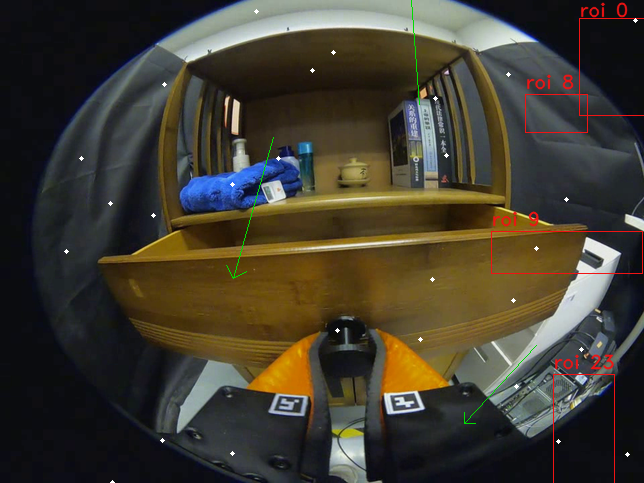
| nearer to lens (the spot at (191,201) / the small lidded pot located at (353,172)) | spot at (191,201) |
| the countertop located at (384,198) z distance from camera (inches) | 10.7 |
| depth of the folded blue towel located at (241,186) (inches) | 10.6 |
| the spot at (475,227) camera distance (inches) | 12.5 |
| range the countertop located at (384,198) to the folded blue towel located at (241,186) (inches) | 7.4 |
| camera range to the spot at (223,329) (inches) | 6.3 |
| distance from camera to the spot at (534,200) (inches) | 28.5 |
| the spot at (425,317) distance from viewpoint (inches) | 5.8 |
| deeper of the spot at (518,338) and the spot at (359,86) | spot at (359,86) |
